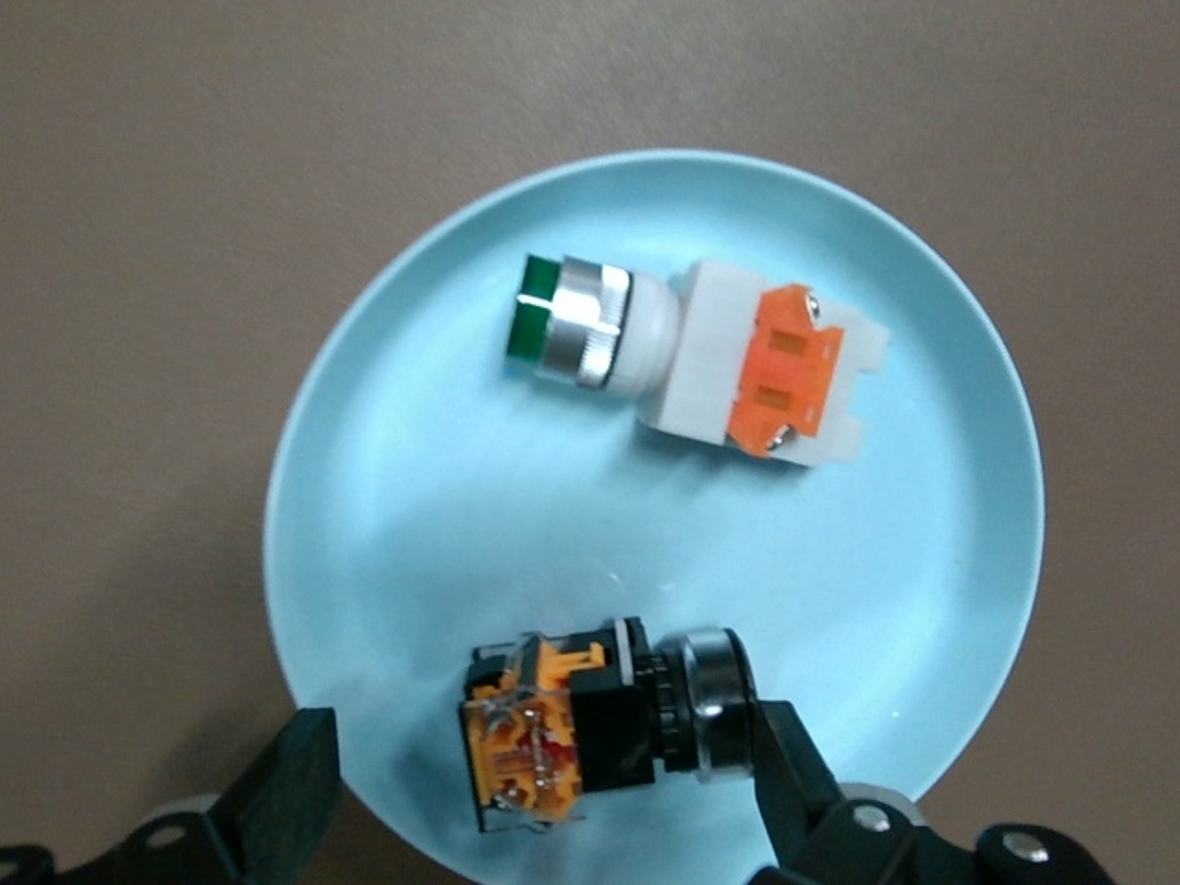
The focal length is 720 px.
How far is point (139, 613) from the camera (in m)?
0.17
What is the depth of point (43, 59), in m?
0.15
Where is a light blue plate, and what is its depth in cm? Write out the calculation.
Location: (461, 506)
Edges: (268, 518), (1042, 518)
Apparent span = 1042 - 268 = 774 px
Physical span: about 18.2 cm
Depth = focal length * physical span / apparent span = 720 * 18.2 / 774 = 16.9 cm
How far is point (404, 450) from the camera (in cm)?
16.8
